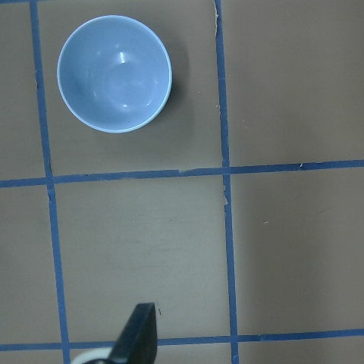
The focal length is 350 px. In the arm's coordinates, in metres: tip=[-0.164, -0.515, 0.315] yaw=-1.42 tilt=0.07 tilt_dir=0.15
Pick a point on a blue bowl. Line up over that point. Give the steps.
Blue bowl: at (114, 73)
Spot straight below the gripper: (244, 214)
Error right in the picture ≈ -0.165 m
Error up in the picture ≈ 0.189 m
Picture right, in the arm's axes = (cos(yaw), sin(yaw)) = (cos(-1.42), sin(-1.42)) = (0.150, -0.989)
Picture up, in the arm's axes = (-sin(yaw), cos(yaw)) = (0.989, 0.150)
Move = error right * picture right + error up * picture up = -0.165 * (0.150, -0.989) + 0.189 * (0.989, 0.150) = (0.162, 0.192) m
Goal = tip + move = (-0.164, -0.515) + (0.162, 0.192) = (-0.002, -0.323) m
Length of the move = sqrt(0.162^2 + 0.192^2) = 0.251 m
Lined up already (within 0.02 m)? 0.251 >= 0.02, so no
